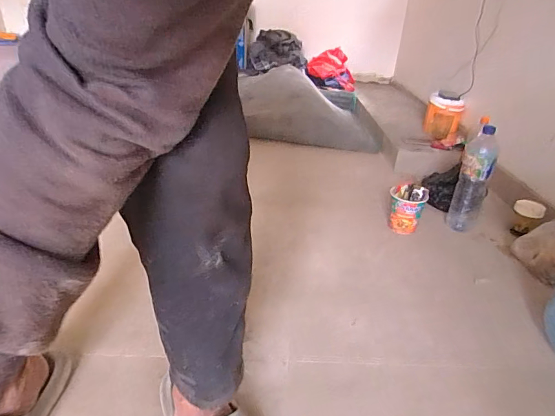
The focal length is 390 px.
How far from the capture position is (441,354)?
693 millimetres

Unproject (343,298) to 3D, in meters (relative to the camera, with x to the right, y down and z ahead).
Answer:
(0.149, 0.201, 0.846)

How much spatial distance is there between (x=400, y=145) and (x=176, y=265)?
1398mm

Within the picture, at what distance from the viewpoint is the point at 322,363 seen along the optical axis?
674 millimetres

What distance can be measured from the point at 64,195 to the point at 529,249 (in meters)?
1.07

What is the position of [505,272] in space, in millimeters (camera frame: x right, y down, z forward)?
(561, 158, 906)

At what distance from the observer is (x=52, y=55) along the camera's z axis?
8.41 inches

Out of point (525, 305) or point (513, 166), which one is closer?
point (525, 305)

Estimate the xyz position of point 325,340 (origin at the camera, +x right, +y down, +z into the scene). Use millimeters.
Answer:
(95, 254, 732)

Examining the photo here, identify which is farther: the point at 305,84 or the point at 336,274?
the point at 305,84

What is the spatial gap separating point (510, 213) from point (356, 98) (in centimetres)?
135.8

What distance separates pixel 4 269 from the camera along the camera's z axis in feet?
0.65

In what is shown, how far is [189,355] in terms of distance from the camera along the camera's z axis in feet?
1.28

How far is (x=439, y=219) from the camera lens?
1189 millimetres

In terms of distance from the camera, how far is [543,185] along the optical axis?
1122mm

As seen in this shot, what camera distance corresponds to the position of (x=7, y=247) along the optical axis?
0.20 metres

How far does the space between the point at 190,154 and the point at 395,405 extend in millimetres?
540

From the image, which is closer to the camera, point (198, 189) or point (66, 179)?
point (66, 179)

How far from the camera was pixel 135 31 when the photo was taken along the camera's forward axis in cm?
19.5

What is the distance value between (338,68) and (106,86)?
2413 millimetres

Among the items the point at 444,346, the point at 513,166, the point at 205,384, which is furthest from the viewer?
the point at 513,166

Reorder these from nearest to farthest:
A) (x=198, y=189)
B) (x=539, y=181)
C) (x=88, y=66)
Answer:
(x=88, y=66) → (x=198, y=189) → (x=539, y=181)

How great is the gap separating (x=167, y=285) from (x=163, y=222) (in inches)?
2.73
